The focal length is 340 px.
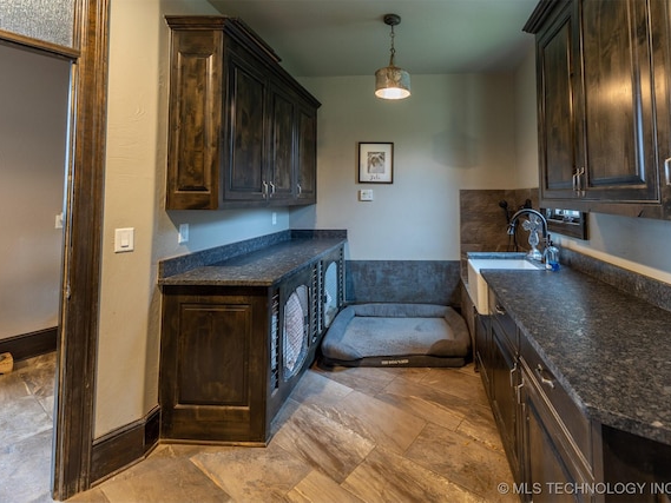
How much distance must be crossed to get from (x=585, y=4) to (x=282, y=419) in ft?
8.46

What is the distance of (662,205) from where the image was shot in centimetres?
103

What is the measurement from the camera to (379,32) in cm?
279

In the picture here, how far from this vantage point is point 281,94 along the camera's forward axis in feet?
9.06

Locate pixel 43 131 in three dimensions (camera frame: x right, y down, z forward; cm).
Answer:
(-247, -101, 287)

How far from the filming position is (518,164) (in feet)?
11.6

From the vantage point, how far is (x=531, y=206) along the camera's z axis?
10.2 feet

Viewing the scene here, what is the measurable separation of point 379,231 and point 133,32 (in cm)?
273

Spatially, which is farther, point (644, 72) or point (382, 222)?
point (382, 222)

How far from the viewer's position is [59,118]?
2952 mm

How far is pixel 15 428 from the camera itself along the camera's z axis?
1.94 meters

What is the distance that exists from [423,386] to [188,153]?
223cm

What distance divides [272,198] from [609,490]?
2417 mm

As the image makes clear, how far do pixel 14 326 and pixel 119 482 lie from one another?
2.06 m

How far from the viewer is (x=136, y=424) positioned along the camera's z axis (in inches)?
68.7

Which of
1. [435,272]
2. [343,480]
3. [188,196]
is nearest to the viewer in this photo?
[343,480]

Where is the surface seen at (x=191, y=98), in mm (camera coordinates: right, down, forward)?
(-816, -869, 1927)

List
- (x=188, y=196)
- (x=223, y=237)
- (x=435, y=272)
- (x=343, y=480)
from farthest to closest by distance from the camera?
(x=435, y=272) > (x=223, y=237) > (x=188, y=196) > (x=343, y=480)

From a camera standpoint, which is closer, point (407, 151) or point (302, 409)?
point (302, 409)

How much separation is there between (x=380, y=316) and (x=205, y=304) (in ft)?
7.21

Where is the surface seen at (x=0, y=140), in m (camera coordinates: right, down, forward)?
(-2.63, -0.87, 2.67)

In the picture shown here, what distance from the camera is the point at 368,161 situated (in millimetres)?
3779

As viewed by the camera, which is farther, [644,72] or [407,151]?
[407,151]
